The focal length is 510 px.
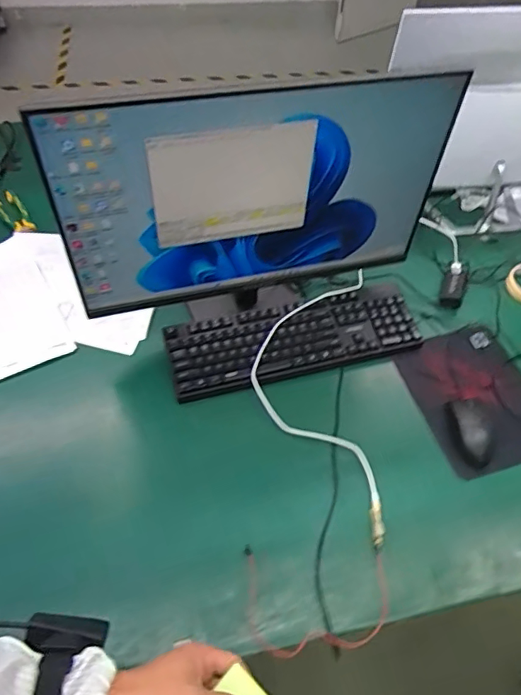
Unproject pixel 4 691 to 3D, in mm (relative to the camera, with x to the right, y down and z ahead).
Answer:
(-194, 260, 383)

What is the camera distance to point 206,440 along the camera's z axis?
0.783 m

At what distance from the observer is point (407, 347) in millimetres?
892

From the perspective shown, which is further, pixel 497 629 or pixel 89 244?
pixel 497 629

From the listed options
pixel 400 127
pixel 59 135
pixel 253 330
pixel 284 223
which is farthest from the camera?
pixel 253 330

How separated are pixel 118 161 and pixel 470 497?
2.213 feet

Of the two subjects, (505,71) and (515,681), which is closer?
(505,71)

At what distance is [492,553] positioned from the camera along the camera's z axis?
2.293 ft

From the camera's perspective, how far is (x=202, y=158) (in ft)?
2.082

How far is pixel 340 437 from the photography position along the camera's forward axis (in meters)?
0.794

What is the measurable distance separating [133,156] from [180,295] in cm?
24.8

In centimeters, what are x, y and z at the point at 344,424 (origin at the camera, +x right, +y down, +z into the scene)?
(13.4, 12.4, 80.6)

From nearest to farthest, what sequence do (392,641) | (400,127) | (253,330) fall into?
1. (400,127)
2. (253,330)
3. (392,641)

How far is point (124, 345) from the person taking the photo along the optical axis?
90.3 cm

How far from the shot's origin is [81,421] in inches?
31.65

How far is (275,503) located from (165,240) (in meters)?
0.405

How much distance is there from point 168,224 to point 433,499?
55.3 centimetres

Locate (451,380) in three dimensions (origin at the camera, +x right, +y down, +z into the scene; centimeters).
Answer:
(33.0, 5.7, 87.4)

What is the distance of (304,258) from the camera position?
82.1cm

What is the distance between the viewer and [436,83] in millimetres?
639

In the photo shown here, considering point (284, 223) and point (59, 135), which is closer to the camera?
point (59, 135)

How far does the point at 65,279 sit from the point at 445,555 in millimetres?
797

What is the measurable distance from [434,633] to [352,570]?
0.771 metres
